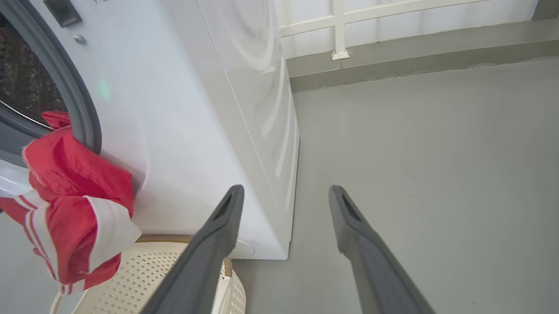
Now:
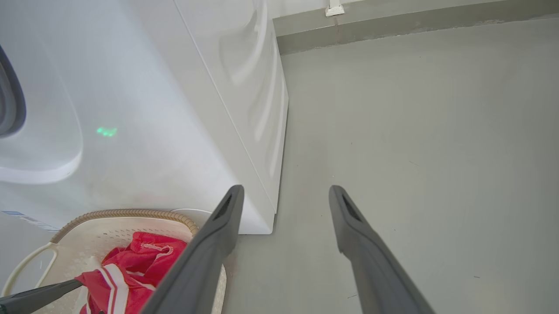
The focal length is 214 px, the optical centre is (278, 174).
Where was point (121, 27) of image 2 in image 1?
[199, 113]
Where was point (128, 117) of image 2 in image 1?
[187, 166]
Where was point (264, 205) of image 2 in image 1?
[281, 233]
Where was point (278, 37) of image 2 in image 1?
[291, 78]
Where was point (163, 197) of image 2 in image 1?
[197, 225]
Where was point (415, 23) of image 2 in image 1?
[413, 67]
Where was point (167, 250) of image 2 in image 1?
hidden
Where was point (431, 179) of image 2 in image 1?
[431, 211]
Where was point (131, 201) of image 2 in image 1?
[168, 228]
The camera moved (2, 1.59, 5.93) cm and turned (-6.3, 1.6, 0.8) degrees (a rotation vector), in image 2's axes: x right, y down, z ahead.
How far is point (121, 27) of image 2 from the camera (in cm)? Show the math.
Same point in image 1: (199, 113)
Lens distortion: too large to triangulate
Estimated depth ≈ 13.2 cm
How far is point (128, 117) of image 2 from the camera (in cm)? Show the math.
Same point in image 1: (187, 166)
Lens distortion: small
Corrected for the turn = (187, 166) rotated by (6.3, -1.6, -0.8) degrees = (179, 143)
Shift in x = 179 - 128 = 51 px
Pixels from centre = 179 - 278 = -99 px
Depth = (focal length * move right - pixels from centre * move ahead) / shift = (214 * 2 - (-99) * 5.93) / 51 = (428 - (-587.07)) / 51 = 1015.07 / 51 = 19.9 cm
